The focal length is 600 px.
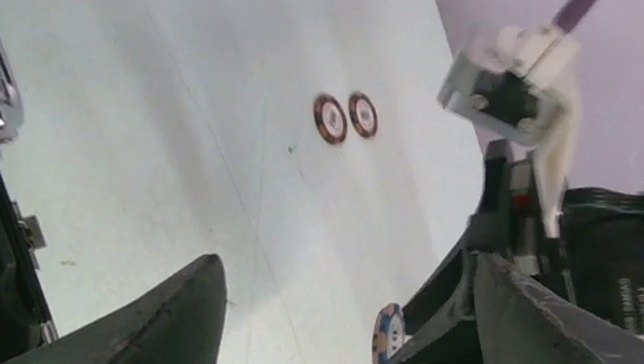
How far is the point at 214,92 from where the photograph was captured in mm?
375

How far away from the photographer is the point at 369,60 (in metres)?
0.544

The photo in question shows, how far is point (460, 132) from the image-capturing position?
688 mm

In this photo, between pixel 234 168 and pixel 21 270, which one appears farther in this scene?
pixel 234 168

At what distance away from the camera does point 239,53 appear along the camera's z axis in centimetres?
40.0

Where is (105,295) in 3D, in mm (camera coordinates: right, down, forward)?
(-102, 54, 285)

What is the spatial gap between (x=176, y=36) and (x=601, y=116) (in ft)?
1.737

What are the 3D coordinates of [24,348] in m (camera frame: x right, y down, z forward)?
(-0.105, 0.059, 0.214)

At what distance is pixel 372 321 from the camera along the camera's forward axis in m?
0.460

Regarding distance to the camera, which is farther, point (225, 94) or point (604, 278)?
point (225, 94)

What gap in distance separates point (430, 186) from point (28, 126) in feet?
1.309

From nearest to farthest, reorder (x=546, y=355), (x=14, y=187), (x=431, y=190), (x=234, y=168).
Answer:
(x=546, y=355), (x=14, y=187), (x=234, y=168), (x=431, y=190)

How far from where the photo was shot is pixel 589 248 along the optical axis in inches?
8.77

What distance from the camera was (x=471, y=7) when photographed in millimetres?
729

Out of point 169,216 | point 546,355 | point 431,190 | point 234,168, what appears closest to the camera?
point 546,355

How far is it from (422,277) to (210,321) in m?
0.427

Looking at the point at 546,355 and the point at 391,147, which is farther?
the point at 391,147

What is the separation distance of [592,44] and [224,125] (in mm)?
490

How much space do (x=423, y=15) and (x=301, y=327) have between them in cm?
41.3

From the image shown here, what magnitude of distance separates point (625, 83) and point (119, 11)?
0.566 meters

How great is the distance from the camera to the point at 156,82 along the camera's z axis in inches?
13.31

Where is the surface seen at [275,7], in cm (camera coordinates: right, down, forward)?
(-3.3, -12.8, 44.3)

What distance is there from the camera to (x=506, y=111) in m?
0.202
